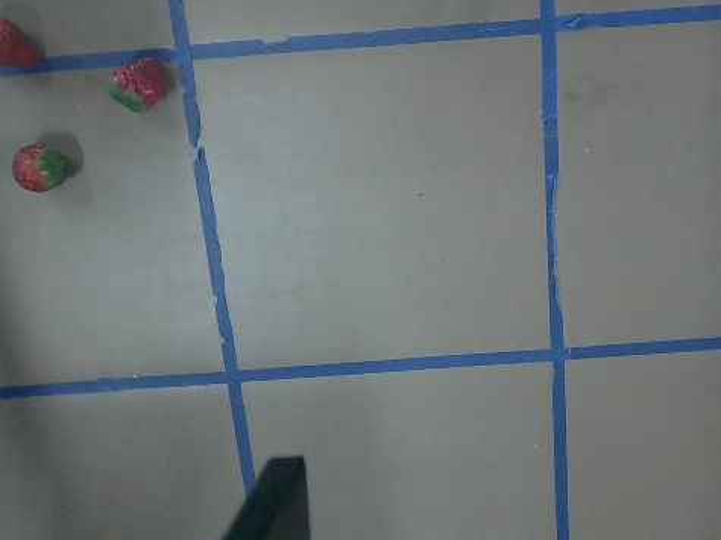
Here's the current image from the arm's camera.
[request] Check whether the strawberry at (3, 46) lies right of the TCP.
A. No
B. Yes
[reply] A. No
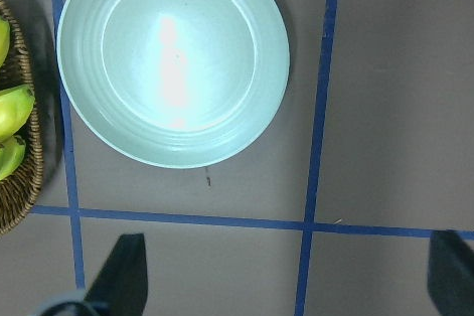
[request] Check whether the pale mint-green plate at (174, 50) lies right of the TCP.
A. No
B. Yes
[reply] A. No
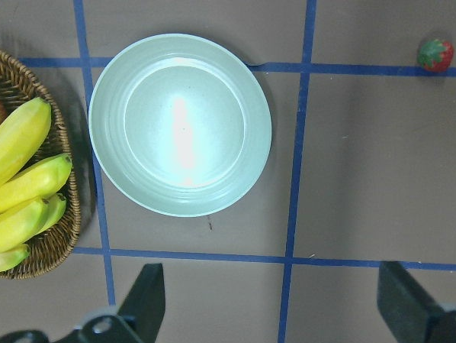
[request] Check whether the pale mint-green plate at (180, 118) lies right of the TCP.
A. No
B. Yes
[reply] A. No
